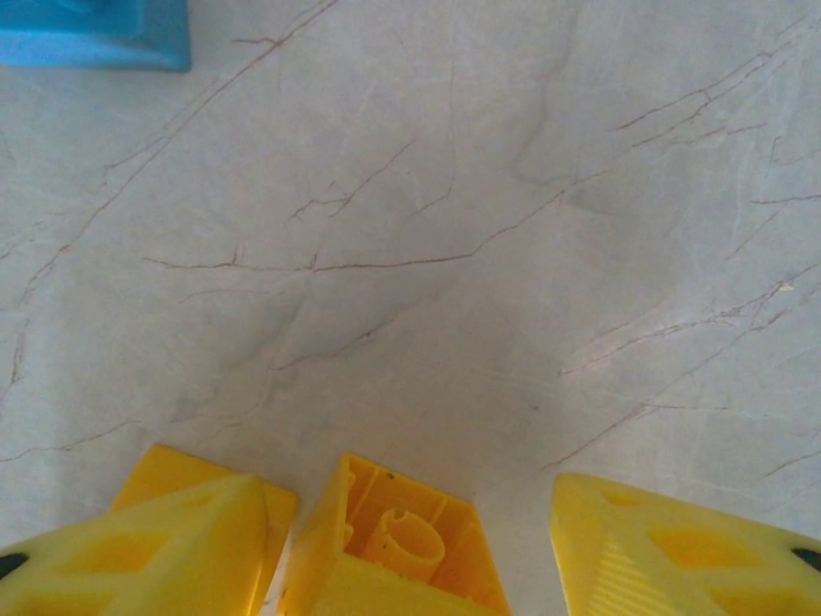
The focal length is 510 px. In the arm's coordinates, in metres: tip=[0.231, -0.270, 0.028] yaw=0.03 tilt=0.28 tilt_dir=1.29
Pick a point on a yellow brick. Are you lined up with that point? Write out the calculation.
Yellow brick: pixel (391, 546)
Going straight down, the gripper lands at: (407, 500)
Error right in the picture ~ -0.003 m
Error up in the picture ~ -0.007 m
Picture right, in the arm's axes = (cos(yaw), sin(yaw)) = (cos(0.03), sin(0.03)) = (1.000, 0.030)
Picture up, in the arm's axes = (-sin(yaw), cos(yaw)) = (-0.030, 1.000)
Move = error right * picture right + error up * picture up = -0.003 * (1.000, 0.030) + (-0.007) * (-0.030, 1.000) = (-0.003, -0.007) m
Target = tip + move = (0.231, -0.270) + (-0.003, -0.007) = (0.228, -0.277) m
Distance to move = sqrt((-0.003)**2 + (-0.007)**2) = 0.008 m
Lined up (within 0.02 m)? 0.008 < 0.02, so yes
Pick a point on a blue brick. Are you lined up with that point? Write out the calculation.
Blue brick: pixel (96, 32)
Going straight down, the gripper lands at: (407, 500)
Error right in the picture ~ -0.043 m
Error up in the picture ~ 0.076 m
Picture right, in the arm's axes = (cos(yaw), sin(yaw)) = (cos(0.03), sin(0.03)) = (1.000, 0.030)
Picture up, in the arm's axes = (-sin(yaw), cos(yaw)) = (-0.030, 1.000)
Move = error right * picture right + error up * picture up = -0.043 * (1.000, 0.030) + 0.076 * (-0.030, 1.000) = (-0.045, 0.075) m
Target = tip + move = (0.231, -0.270) + (-0.045, 0.075) = (0.186, -0.195) m
Distance to move = sqrt((-0.045)**2 + 0.075**2) = 0.087 m
Lined up (within 0.02 m)? 0.087 >= 0.02, so no
